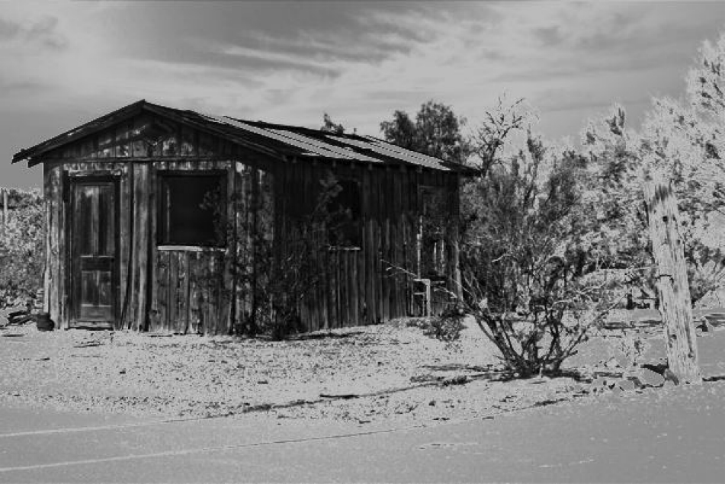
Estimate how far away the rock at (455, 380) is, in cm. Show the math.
Edges: (441, 382), (468, 379)
Real size ≈ 28.1 cm
Apparent size = √((468 - 441)² + (382 - 379)²) = 27 px
Focal length ≈ 1020 px
Depth = focal length × real size / apparent size = 1020 × 28.1 / 27 = 1061.6 cm
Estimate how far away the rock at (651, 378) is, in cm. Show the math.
Edges: (637, 373), (664, 383)
Real size ≈ 29.3 cm
Apparent size = √((664 - 637)² + (383 - 373)²) = 29 px
Depth = focal length × real size / apparent size = 1020 × 29.3 / 29 = 1030.6 cm
